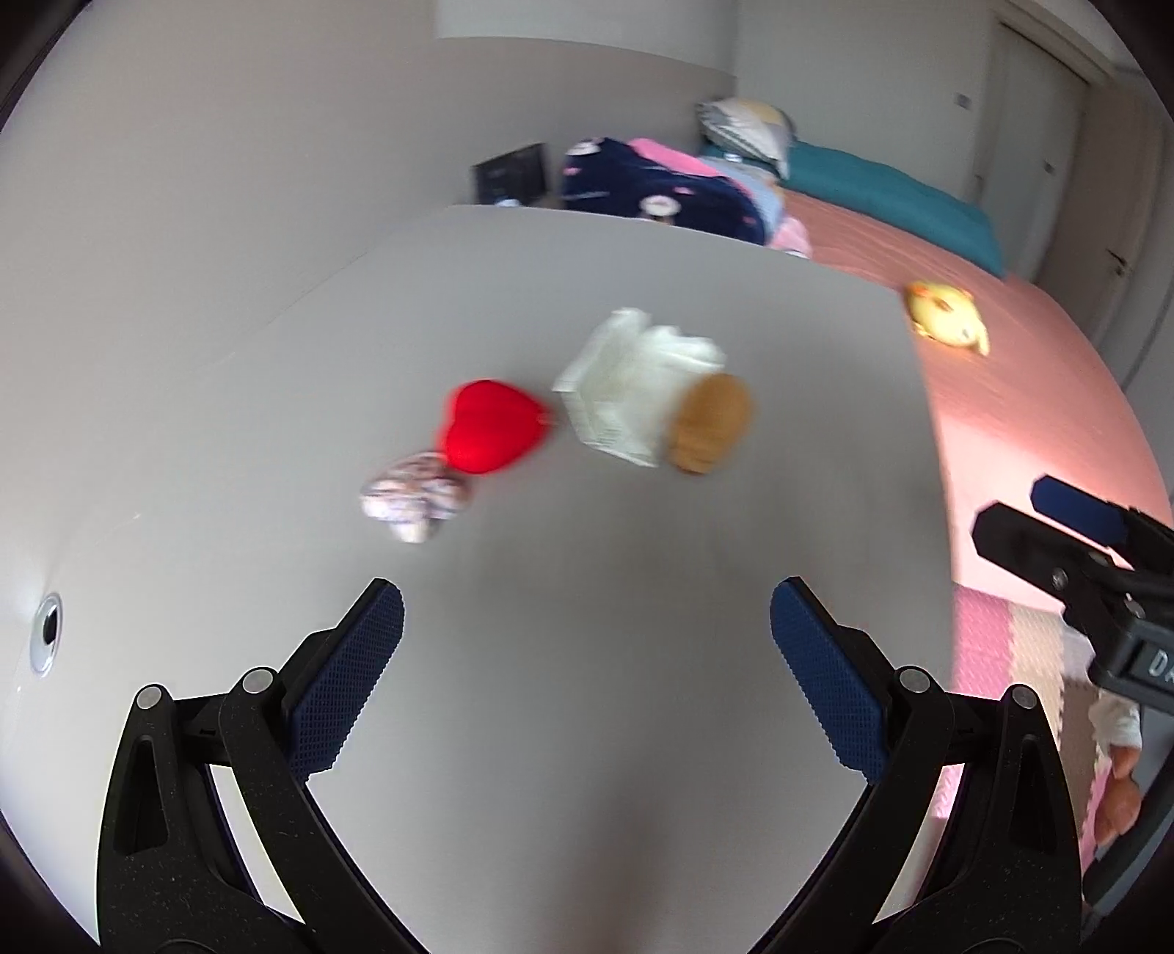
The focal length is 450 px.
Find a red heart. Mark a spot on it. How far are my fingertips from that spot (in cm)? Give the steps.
Where the fingertips would meet: at (588, 587), depth ≈ 13.1 cm
Red heart: at (495, 425), depth ≈ 18.4 cm
Forward = object depth - fingertip depth = 18.4 - 13.1 = 5.3 cm
Right of the fingertips ≈ -3.8 cm
Down from the fingertips ≈ -5.3 cm
Straight-line distance = √(forward² + right² + down²) = √(5.3² + (-3.8)² + (-5.3)²) = 8.4 cm
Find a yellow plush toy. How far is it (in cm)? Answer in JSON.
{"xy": [943, 312], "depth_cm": 73.3}
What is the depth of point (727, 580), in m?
0.16
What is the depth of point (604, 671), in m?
0.14
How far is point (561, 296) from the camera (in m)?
0.29
